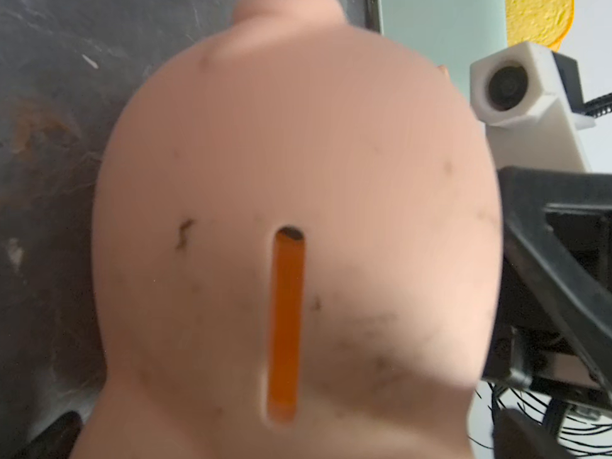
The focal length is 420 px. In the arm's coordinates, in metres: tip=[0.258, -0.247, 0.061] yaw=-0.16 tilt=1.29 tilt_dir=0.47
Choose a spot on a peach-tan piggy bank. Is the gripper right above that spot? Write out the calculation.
Peach-tan piggy bank: pixel (299, 217)
Where the gripper would land: (92, 378)
Error right in the image ≈ -0.028 m (measured parallel to the ground, though from here the point appears right of the landing spot)
Error up in the image ≈ 0.039 m
Image right, in the arm's axes = (cos(yaw), sin(yaw)) = (cos(-0.16), sin(-0.16)) = (0.987, -0.159)
Image up, in the arm's axes = (-sin(yaw), cos(yaw)) = (0.159, 0.987)
Move = error right × image right + error up × image up = -0.028 × (0.987, -0.159) + 0.039 × (0.159, 0.987) = (-0.021, 0.043) m
Goal = tip + move = (0.258, -0.247) + (-0.021, 0.043) = (0.237, -0.204) m
Length of the move = √((-0.021)² + 0.043²) = 0.048 m
Lined up (within 0.02 m)? 0.048 ≥ 0.02, so no
